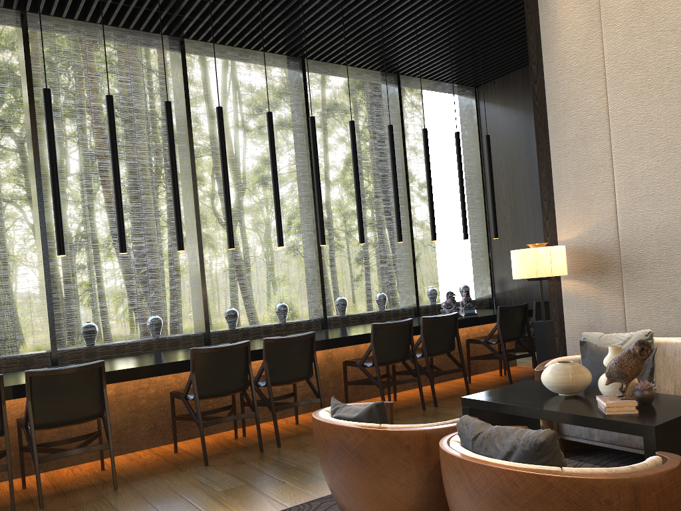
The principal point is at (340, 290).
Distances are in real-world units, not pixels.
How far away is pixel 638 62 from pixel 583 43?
459 millimetres

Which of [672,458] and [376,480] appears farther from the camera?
[376,480]

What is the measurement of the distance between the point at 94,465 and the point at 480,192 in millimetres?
6552

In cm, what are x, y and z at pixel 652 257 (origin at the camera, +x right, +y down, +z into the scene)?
(203, -22, 382)

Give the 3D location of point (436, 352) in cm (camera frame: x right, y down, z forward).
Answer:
(90, 58, 553)

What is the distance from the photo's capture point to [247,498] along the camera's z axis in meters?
3.40

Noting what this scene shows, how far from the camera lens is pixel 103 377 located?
12.5ft

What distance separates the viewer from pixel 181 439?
4.87m

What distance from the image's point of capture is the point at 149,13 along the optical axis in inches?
224

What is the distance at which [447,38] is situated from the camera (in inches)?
270

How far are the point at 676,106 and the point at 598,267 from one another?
113 centimetres

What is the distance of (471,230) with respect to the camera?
9030 millimetres

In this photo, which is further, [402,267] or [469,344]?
[402,267]

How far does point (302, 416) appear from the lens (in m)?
5.44

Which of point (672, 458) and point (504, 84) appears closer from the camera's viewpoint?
point (672, 458)

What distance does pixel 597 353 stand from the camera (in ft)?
11.7

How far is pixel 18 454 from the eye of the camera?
4208 mm

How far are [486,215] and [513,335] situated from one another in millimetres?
3140

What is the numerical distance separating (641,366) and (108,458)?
3807mm

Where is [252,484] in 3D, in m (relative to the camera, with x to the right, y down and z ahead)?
(-0.54, 1.20, 3.62)

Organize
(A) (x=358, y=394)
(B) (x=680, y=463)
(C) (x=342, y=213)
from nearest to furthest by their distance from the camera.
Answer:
1. (B) (x=680, y=463)
2. (A) (x=358, y=394)
3. (C) (x=342, y=213)

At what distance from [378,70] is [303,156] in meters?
1.64

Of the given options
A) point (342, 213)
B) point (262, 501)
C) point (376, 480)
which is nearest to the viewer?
point (376, 480)
